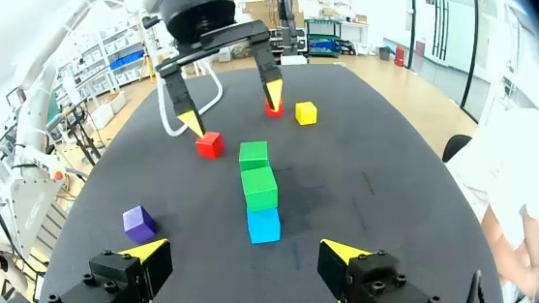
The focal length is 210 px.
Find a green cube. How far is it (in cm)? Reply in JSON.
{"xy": [259, 185], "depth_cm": 18.5}
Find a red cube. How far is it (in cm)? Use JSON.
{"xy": [210, 146], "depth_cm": 29.5}
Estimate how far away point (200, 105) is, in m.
0.462
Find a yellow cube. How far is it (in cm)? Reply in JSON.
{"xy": [305, 109], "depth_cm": 33.4}
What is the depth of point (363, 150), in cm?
28.8
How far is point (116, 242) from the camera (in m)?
0.216
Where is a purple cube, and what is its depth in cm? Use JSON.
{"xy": [139, 226], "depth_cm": 20.1}
